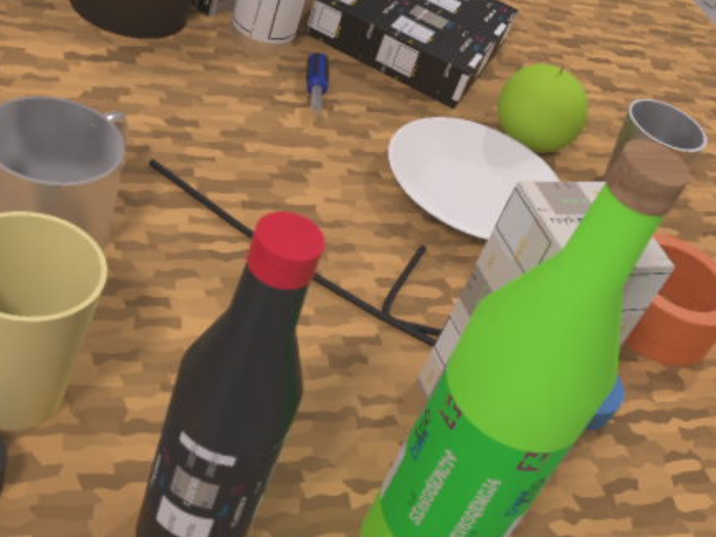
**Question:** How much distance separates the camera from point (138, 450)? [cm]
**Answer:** 61.2cm

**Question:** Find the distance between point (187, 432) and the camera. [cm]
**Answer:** 48.6cm

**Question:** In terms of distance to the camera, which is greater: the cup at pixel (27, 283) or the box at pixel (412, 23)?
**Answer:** The box

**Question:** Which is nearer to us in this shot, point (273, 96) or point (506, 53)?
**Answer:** Point (273, 96)

